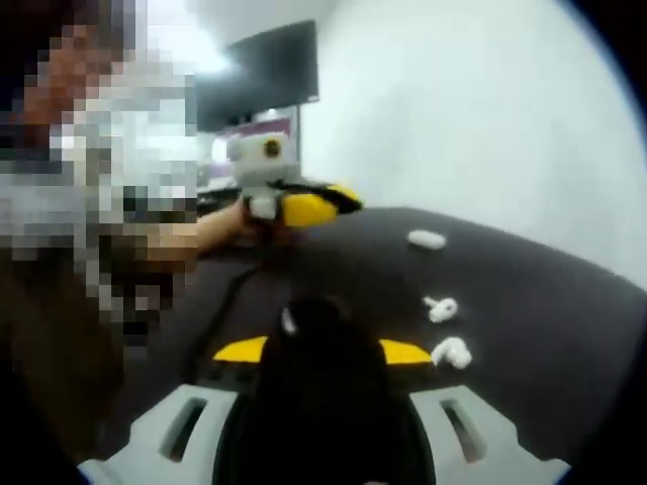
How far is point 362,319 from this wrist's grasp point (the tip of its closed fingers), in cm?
3.1

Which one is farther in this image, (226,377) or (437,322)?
(437,322)

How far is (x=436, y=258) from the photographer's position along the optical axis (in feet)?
0.883

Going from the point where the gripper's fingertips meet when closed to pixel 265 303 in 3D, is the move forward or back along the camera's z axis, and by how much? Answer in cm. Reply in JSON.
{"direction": "forward", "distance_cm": 5.0}

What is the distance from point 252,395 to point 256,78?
898 millimetres

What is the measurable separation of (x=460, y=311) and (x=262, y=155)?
0.261 m

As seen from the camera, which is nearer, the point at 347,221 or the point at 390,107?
the point at 347,221

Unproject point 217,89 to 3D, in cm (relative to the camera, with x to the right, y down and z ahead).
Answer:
(-45.4, -66.5, 65.3)

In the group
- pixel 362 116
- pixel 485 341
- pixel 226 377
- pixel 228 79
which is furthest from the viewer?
pixel 362 116

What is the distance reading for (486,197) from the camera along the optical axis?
1.496 feet

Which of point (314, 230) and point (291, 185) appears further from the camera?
point (314, 230)

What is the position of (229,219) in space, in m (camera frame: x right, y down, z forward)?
(-0.134, -0.035, 0.285)

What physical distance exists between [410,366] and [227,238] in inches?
11.45

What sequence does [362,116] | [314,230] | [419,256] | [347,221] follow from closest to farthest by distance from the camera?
[419,256] → [314,230] → [347,221] → [362,116]

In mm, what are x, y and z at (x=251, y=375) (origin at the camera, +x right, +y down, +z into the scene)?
(-28, 50, 68)

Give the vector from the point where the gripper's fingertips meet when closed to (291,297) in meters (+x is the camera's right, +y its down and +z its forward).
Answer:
(-0.040, -0.007, 0.060)

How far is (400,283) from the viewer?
206 millimetres

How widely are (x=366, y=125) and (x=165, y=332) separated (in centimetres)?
108.6

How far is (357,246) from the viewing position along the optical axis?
0.335m

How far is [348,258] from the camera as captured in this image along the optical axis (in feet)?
0.924

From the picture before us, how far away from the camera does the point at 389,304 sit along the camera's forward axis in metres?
0.170

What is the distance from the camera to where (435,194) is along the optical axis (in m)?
0.652

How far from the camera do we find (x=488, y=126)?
377 millimetres

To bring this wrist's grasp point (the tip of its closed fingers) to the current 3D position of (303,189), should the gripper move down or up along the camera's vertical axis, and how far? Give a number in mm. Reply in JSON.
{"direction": "up", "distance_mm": 117}

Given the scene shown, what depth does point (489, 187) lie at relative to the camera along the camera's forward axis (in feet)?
1.436

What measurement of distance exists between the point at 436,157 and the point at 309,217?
0.642 m

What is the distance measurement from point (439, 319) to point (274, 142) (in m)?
0.250
